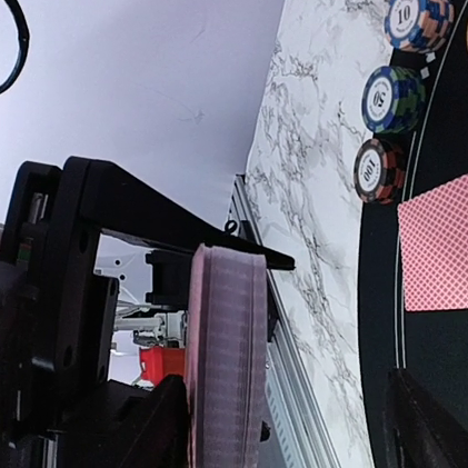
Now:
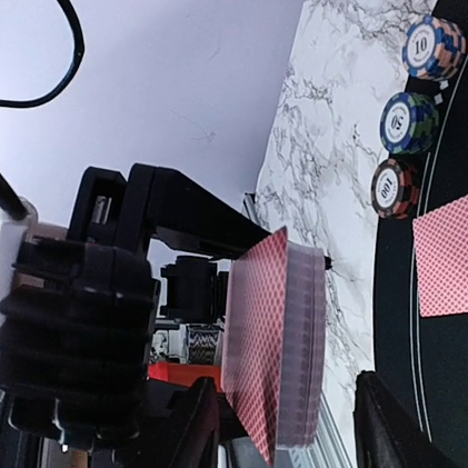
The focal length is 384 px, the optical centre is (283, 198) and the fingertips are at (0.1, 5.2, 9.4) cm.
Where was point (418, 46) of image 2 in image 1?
[401, 15]
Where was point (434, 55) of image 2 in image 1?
[417, 24]
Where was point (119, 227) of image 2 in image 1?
[51, 228]
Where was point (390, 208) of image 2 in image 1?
[373, 192]
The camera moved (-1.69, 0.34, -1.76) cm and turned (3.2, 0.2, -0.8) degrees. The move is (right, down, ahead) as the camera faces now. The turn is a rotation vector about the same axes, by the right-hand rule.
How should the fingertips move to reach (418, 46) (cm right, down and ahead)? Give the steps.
Same point in image 1: (401, 15)
Lens distortion: too large to triangulate
Estimated depth: about 21.4 cm
Right of the camera: about 8.3 cm
Down from the camera: about -9.4 cm
Offset = (right, down, depth) - fingertips = (8.3, -9.4, 21.4) - (0.1, 5.2, 9.4) = (8.2, -14.6, 12.0) cm
Would closing now pinch that exact spot? no
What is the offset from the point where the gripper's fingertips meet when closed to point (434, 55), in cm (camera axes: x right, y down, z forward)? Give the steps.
Same point in image 1: (417, 24)
Lens distortion: too large to triangulate
Estimated depth: about 20.0 cm
Right of the camera: about 8.7 cm
Down from the camera: about -8.3 cm
Offset = (right, down, depth) - fingertips = (8.7, -8.3, 20.0) - (0.1, 5.2, 9.4) = (8.6, -13.5, 10.6) cm
Would closing now pinch that exact spot? no
